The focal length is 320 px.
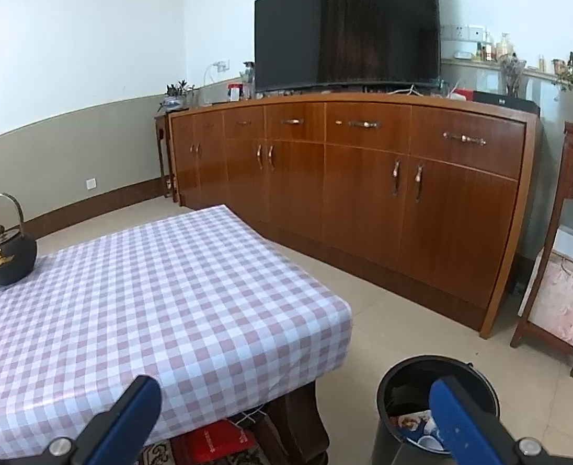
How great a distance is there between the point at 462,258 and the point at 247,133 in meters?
1.199

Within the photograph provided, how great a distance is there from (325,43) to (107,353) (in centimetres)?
161.8

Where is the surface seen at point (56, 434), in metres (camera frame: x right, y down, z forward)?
(-0.252, 0.201, 0.223)

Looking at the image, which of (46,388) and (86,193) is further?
(86,193)

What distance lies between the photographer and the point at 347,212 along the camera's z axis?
128.5 centimetres

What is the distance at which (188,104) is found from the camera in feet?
8.539

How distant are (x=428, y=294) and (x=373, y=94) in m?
0.757

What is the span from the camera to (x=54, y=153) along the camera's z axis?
2.098 meters

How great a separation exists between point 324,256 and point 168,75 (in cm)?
235.4

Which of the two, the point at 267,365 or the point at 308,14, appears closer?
the point at 267,365

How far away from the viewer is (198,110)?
1.925m

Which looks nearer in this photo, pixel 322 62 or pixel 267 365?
pixel 267 365

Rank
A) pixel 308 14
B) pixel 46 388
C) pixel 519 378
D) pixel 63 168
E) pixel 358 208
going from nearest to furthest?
pixel 46 388, pixel 519 378, pixel 358 208, pixel 308 14, pixel 63 168

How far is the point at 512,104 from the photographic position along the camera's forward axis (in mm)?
761

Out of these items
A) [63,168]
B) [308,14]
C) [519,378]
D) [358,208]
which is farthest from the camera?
[63,168]

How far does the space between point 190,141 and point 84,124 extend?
1.083 m

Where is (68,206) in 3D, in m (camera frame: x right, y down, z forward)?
(-1.866, -0.302, 2.300)

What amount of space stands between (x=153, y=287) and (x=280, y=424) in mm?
323

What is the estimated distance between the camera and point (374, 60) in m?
1.257

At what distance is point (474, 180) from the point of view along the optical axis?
85.8 cm

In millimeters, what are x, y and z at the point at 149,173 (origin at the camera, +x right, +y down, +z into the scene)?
(-1267, -587, 2766)

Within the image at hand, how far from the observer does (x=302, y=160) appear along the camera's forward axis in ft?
4.555

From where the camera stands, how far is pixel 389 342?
948 mm
